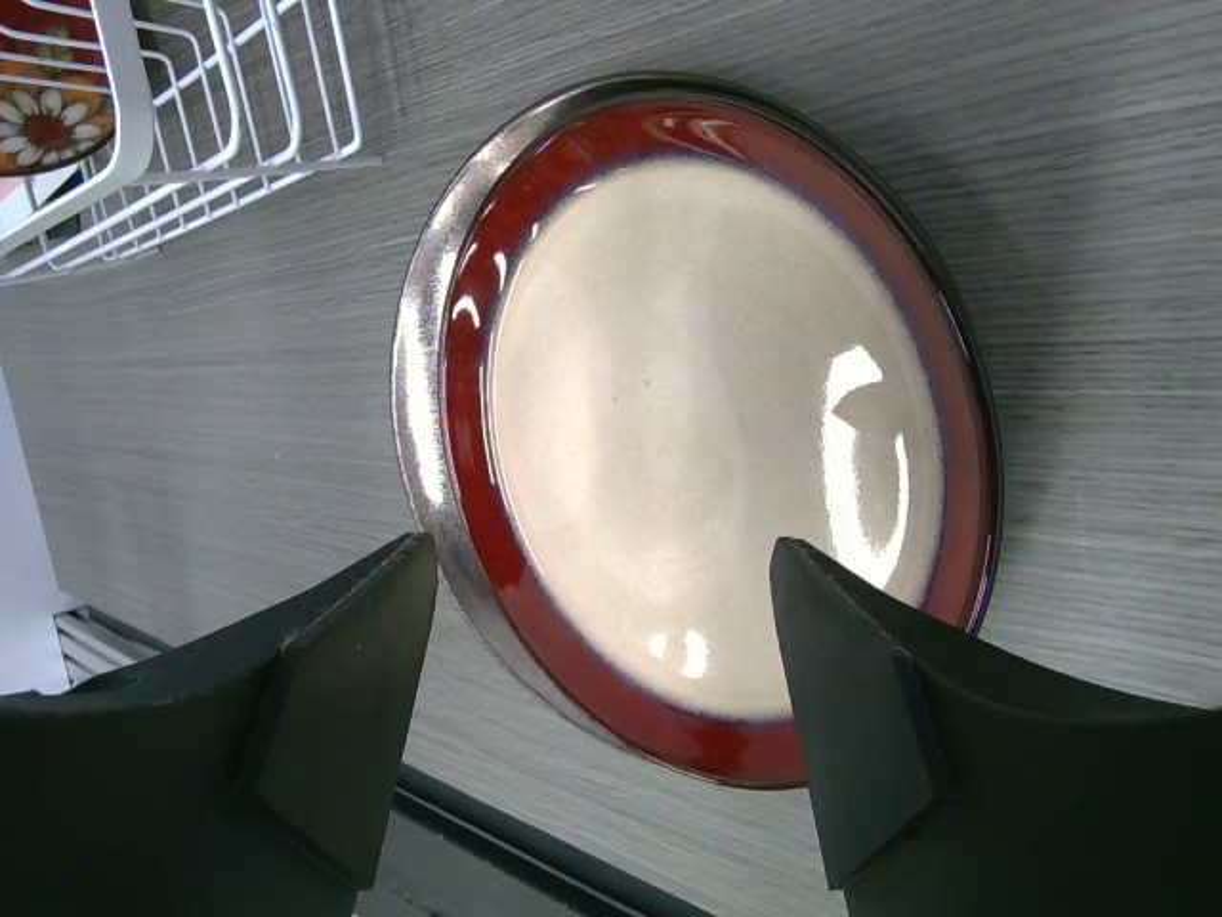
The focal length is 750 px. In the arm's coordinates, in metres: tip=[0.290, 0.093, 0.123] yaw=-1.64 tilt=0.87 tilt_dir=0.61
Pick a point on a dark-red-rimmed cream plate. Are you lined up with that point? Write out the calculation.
Dark-red-rimmed cream plate: at (680, 342)
Going straight down, the gripper lands at: (777, 468)
Offset right in the image ≈ -0.032 m
Offset up in the image ≈ 0.034 m
Image right, in the arm's axes = (cos(yaw), sin(yaw)) = (cos(-1.64), sin(-1.64)) = (-0.069, -0.998)
Image up, in the arm's axes = (-sin(yaw), cos(yaw)) = (0.998, -0.069)
Move = offset right × image right + offset up × image up = -0.032 × (-0.069, -0.998) + 0.034 × (0.998, -0.069) = (0.036, 0.030) m
Goal = tip + move = (0.290, 0.093) + (0.036, 0.030) = (0.326, 0.123) m
Length of the move = √(0.036² + 0.030²) = 0.047 m
Lined up (within 0.02 m)? 0.047 ≥ 0.02, so no
